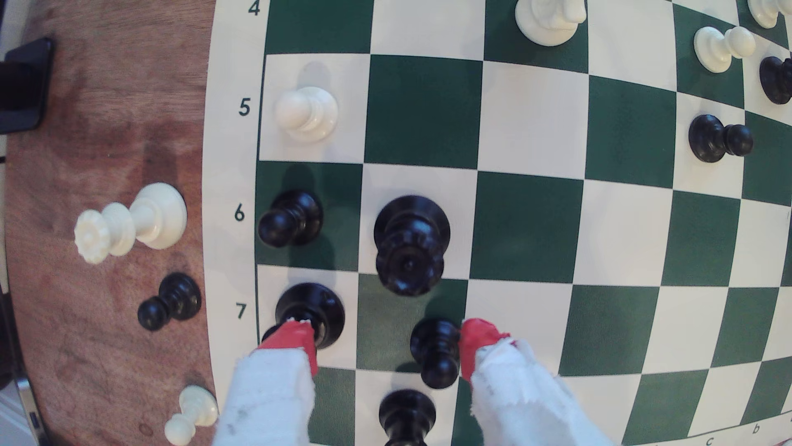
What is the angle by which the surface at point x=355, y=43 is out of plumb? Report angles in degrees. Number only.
90

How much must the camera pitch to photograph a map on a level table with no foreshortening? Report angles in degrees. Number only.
10

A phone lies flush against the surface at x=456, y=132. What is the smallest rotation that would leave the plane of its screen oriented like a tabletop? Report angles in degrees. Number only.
0

